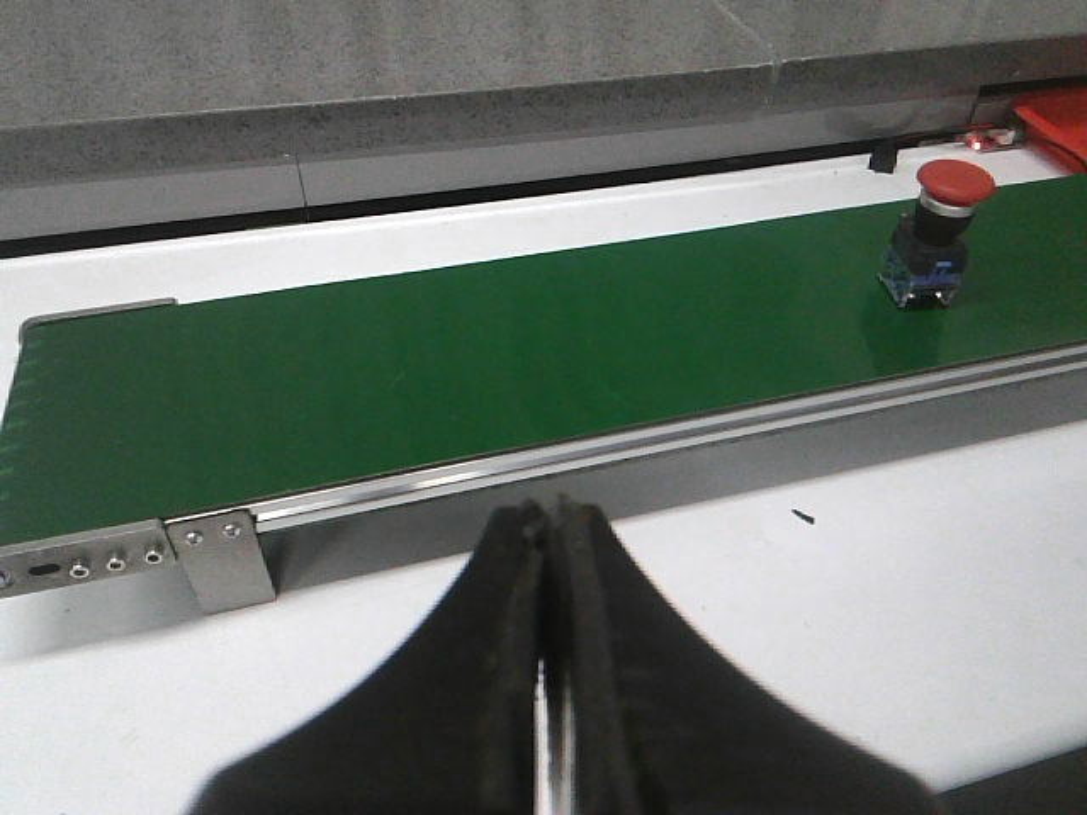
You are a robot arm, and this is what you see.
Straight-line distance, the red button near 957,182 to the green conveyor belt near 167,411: 40.7 centimeters.
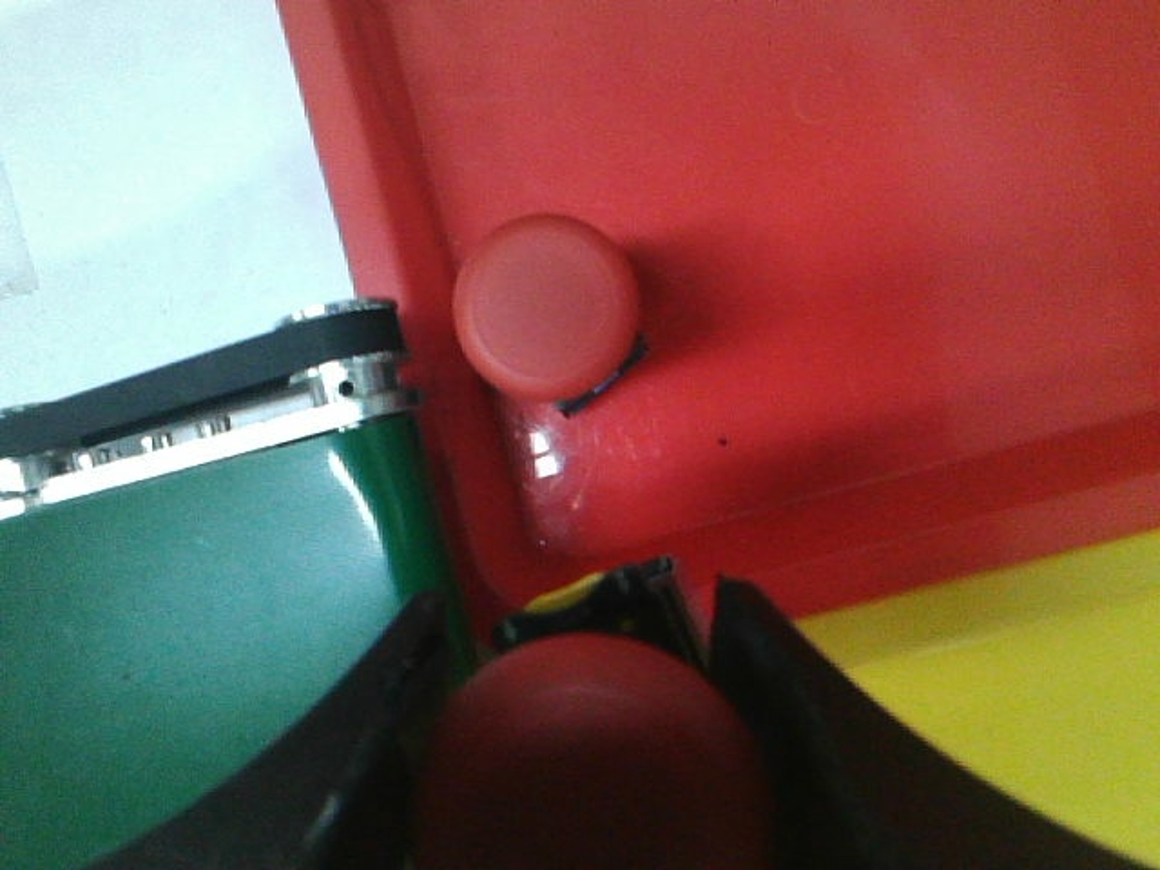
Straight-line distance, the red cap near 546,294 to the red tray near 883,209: 12.3 centimeters.
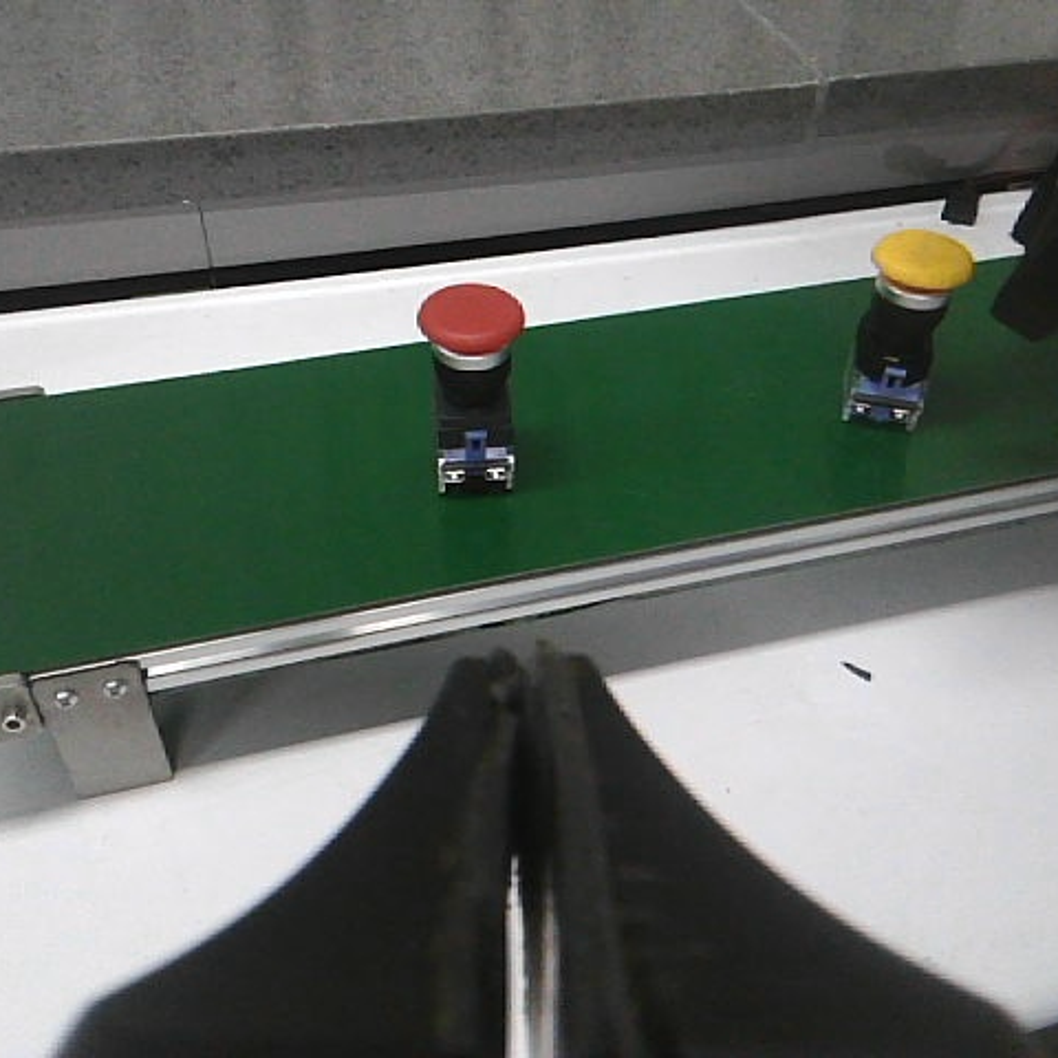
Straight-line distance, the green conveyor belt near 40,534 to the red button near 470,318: 17.6 centimeters.
